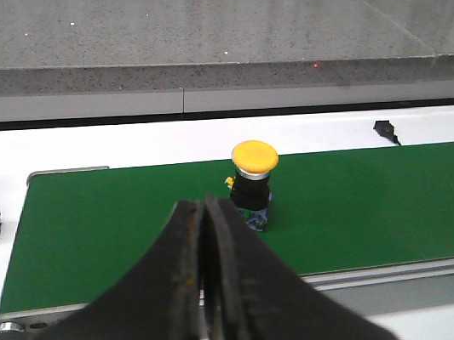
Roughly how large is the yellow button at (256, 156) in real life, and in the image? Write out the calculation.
Physical size: about 3.6 cm
Edges: (232, 156), (278, 156)
Size in the image = 278 - 232 = 46 px
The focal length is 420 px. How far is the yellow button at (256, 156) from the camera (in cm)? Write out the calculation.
Distance from the camera = focal length * physical size / size in the image = 420 * 3.6 / 46 = 32.9 cm
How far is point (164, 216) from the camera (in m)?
0.38
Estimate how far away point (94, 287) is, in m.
0.32
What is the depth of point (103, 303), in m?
0.07
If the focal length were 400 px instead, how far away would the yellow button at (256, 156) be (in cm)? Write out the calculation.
Distance from the camera = focal length * physical size / size in the image = 400 * 3.6 / 46 = 31.3 cm
